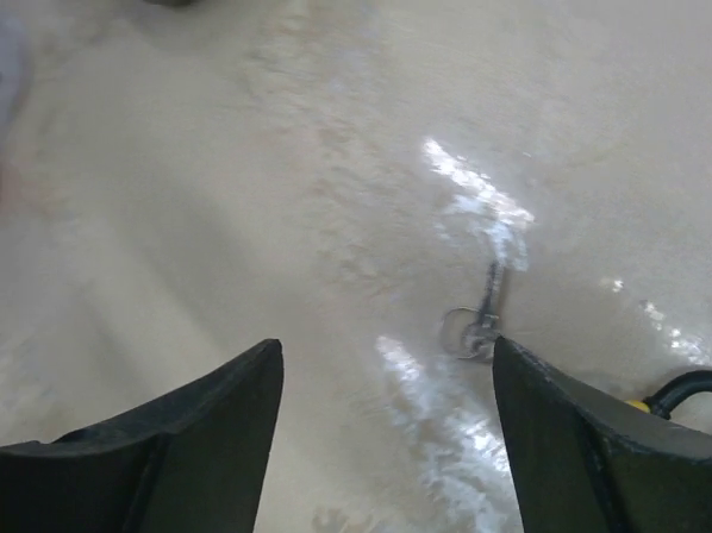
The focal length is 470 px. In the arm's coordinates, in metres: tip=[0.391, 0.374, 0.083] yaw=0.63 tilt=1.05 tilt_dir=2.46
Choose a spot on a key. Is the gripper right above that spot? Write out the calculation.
Key: at (489, 290)
Where the gripper would land: (447, 348)
Error right in the picture ≈ 0.020 m
Error up in the picture ≈ 0.025 m
Picture right, in the arm's axes = (cos(yaw), sin(yaw)) = (cos(0.63), sin(0.63)) = (0.808, 0.589)
Picture up, in the arm's axes = (-sin(yaw), cos(yaw)) = (-0.589, 0.808)
Move = error right × picture right + error up × picture up = 0.020 × (0.808, 0.589) + 0.025 × (-0.589, 0.808) = (0.001, 0.032) m
Goal = tip + move = (0.391, 0.374) + (0.001, 0.032) = (0.392, 0.406) m
Length of the move = √(0.001² + 0.032²) = 0.032 m
Lined up (within 0.02 m)? 0.032 ≥ 0.02, so no
